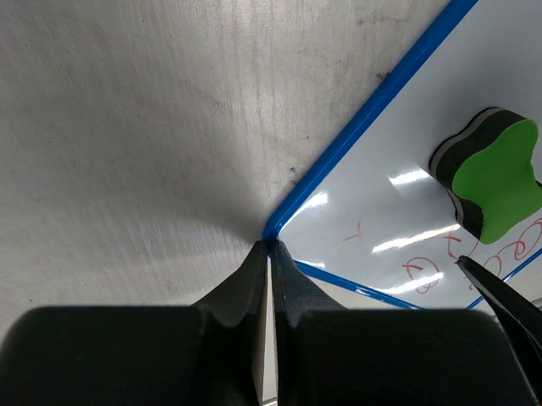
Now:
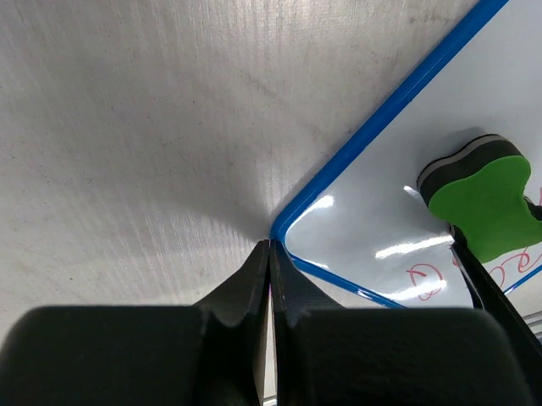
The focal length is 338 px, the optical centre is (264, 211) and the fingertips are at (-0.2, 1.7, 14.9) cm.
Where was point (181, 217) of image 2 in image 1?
[141, 233]
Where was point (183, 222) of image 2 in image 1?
[143, 238]
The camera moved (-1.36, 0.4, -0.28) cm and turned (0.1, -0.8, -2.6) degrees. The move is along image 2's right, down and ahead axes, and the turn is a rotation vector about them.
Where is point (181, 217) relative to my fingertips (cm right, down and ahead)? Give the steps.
Same point in image 1: (141, 233)
Lens distortion: small
With the camera's turn undone = (141, 233) rotated by (-0.1, 0.8, 2.6) degrees = (145, 228)
Disparity in x = 145 - 181 = -36 px
Pixels from centre = 145 - 264 = -119 px
Depth = (focal length · move right - pixels from centre · move ahead) / disparity = (338 · (-1.36) - (-119) · (-0.28)) / (-36) = (-459.68 - 33.32) / (-36) = -493 / (-36) = 13.7 cm
Right of the camera = (x - centre x) · depth / focal length = (181 - 264) · 13.7 / 338 = -3.4 cm
Down from the camera = (y - centre y) · depth / focal length = (217 - 211) · 13.7 / 338 = 0.2 cm
Offset = (right, down, depth) - fingertips = (-3.4, 0.2, 13.7) - (-0.2, 1.7, 14.9) = (-3.2, -1.5, -1.2) cm
Between the fingers? no
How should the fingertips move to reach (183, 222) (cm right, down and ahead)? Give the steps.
Same point in image 1: (143, 238)
Lens distortion: small
With the camera's turn undone = (143, 238) rotated by (-0.1, 0.8, 2.6) degrees = (147, 233)
Disparity in x = 147 - 183 = -36 px
Pixels from centre = 147 - 264 = -117 px
Depth = (focal length · move right - pixels from centre · move ahead) / disparity = (338 · (-1.36) - (-117) · (-0.28)) / (-36) = (-459.68 - 32.76) / (-36) = -492.44 / (-36) = 13.7 cm
Right of the camera = (x - centre x) · depth / focal length = (183 - 264) · 13.7 / 338 = -3.3 cm
Down from the camera = (y - centre y) · depth / focal length = (222 - 211) · 13.7 / 338 = 0.4 cm
Offset = (right, down, depth) - fingertips = (-3.3, 0.4, 13.7) - (-0.2, 1.7, 14.9) = (-3.1, -1.3, -1.2) cm
Between the fingers? maybe
